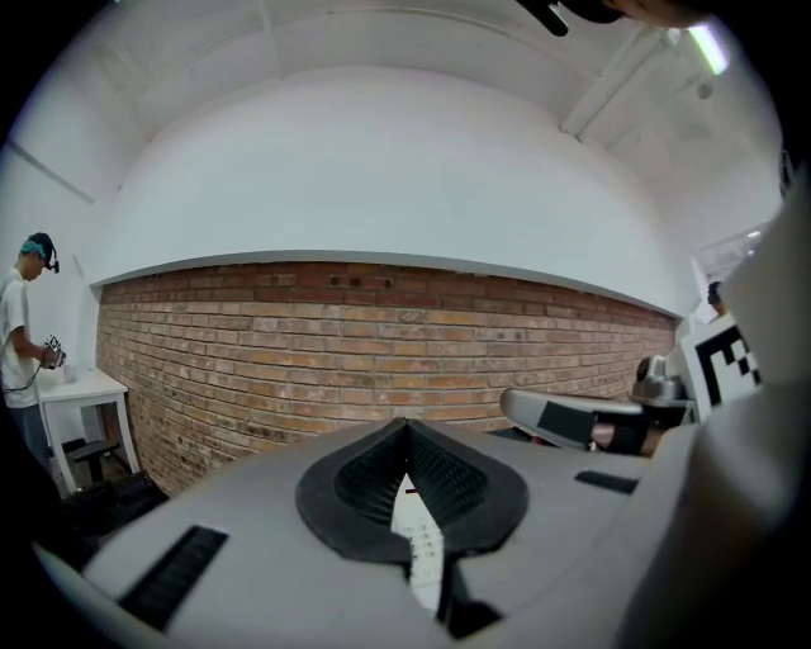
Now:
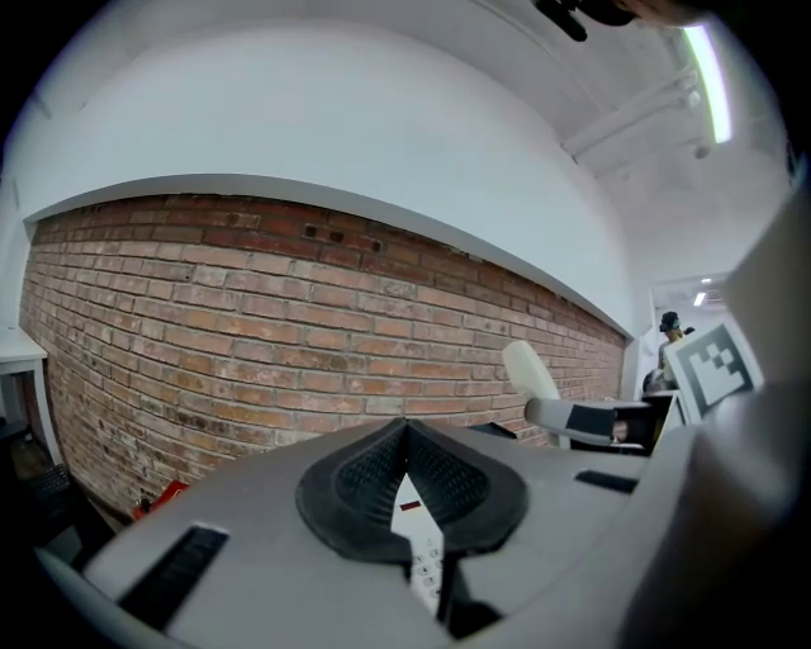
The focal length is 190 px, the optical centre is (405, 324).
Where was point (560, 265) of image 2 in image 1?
[571, 262]
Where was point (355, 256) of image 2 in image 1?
[371, 295]
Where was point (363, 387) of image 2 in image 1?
[388, 399]
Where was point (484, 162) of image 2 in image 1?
[471, 182]
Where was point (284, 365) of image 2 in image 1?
[327, 385]
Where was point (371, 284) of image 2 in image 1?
[387, 315]
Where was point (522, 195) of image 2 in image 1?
[517, 202]
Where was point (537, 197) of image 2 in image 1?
[535, 197]
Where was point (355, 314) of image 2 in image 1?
[377, 342]
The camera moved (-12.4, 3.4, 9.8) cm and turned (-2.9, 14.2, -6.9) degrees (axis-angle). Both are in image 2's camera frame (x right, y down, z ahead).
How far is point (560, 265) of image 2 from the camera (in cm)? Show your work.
Same point in image 1: (571, 262)
Lens distortion: too large to triangulate
Depth by eye ≈ 68.0 cm
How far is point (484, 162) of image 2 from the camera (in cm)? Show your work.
Same point in image 1: (471, 182)
Lens distortion: too large to triangulate
Depth by eye ≈ 54.4 cm
